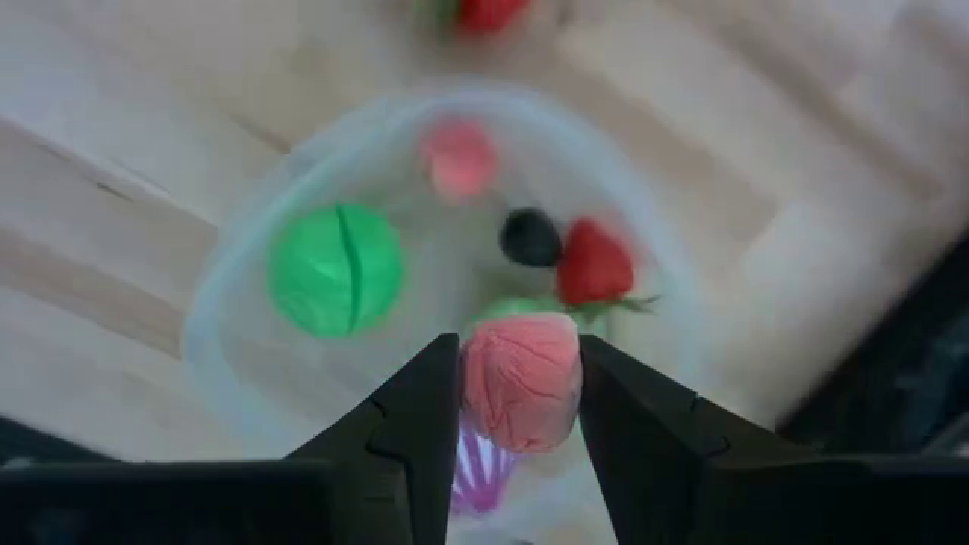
Q: Determine the distance from the object located at (x=523, y=380) to the object located at (x=335, y=270). Measure in cm. Format: JSON
A: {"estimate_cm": 10}
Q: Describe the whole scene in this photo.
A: A black two-fingered gripper holds a lumpy pink object above a pale, translucent bowl on a light wooden surface. The bowl contains several colourful items, including a round green one, a red strawberry-like one, a small black one and a purple one. The background is blurry, and another red item is partly visible outside the bowl at the top.
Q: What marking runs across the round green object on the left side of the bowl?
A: A dark line or groove
Q: Please tell me the depth of the object located at (x=523, y=380) as seen from the camera. Measure in cm. Format: JSON
A: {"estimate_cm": 10}
Q: how wide would u say the object located at (x=335, y=270) is
Measure in cm. Format: JSON
A: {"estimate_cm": 5}
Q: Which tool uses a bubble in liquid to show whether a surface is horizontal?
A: A spirit level
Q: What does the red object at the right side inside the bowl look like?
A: A strawberry
Q: The object located at (x=335, y=270) is how far from the camera, in cm? Format: JSON
A: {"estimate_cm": 17}
